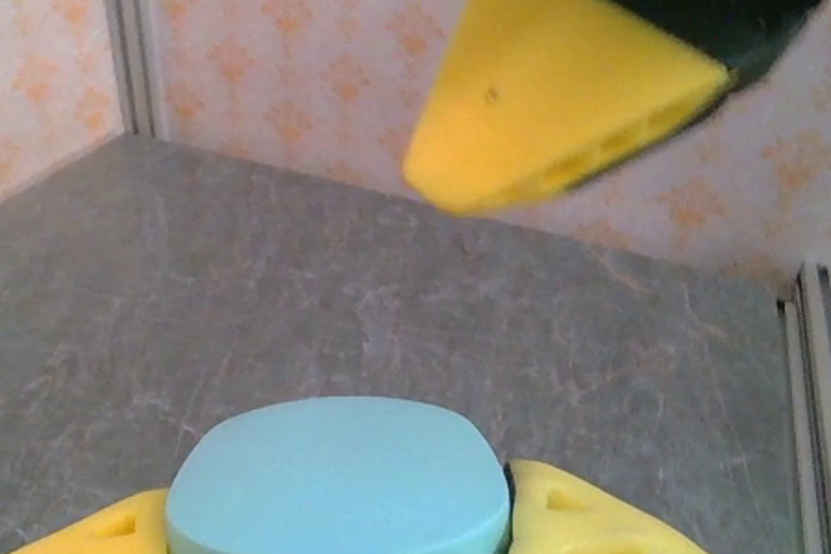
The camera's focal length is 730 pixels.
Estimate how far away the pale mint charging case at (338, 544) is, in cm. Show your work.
Physical size ≈ 3.3 cm
Edge pixels: (169, 544), (504, 544)
Size in pixels = 504 - 169 = 335 px
Depth = focal length * physical size / size in pixels = 730 * 3.3 / 335 = 7.2 cm
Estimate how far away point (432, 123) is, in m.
0.146
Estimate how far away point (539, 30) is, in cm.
14.8
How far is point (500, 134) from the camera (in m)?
0.143
